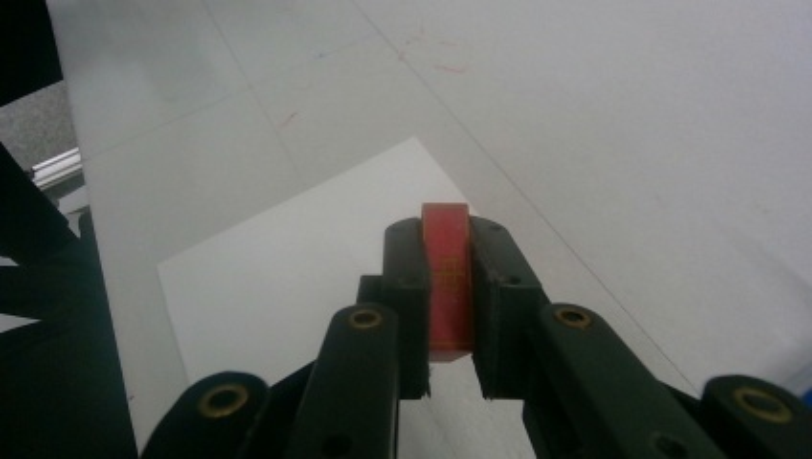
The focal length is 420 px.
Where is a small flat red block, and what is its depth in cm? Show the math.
Location: (447, 278)
Edge pixels: (445, 203), (450, 359)
Span in pixels = √((450 − 445)² + (359 − 203)²) = 156 px
Real span ≈ 3.7 cm
Depth = focal length × real span ÷ span in pixels = 420 × 3.7 ÷ 156 = 10.0 cm
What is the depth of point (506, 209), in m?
0.203
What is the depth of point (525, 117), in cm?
23.1
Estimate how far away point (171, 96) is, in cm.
26.0
